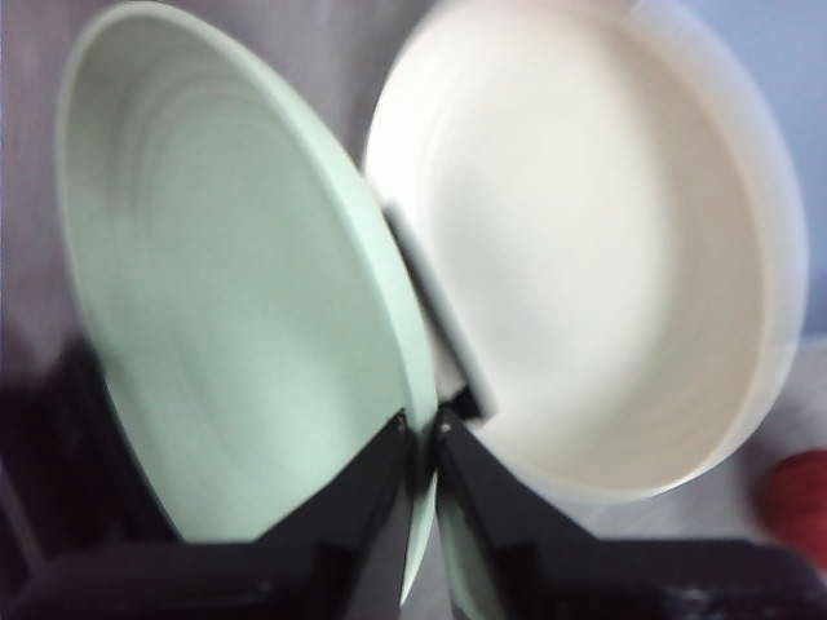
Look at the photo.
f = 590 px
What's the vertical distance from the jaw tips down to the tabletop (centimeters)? 20 cm.
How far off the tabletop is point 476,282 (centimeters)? 5 cm.
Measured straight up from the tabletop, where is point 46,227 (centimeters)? 0 cm.
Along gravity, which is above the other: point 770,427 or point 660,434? Point 660,434.
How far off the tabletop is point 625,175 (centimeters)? 14 cm.
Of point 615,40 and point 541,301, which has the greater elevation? Point 615,40.
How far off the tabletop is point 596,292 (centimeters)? 11 cm.
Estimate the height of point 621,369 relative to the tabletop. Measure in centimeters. 11 cm.
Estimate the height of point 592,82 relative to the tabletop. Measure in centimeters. 15 cm.
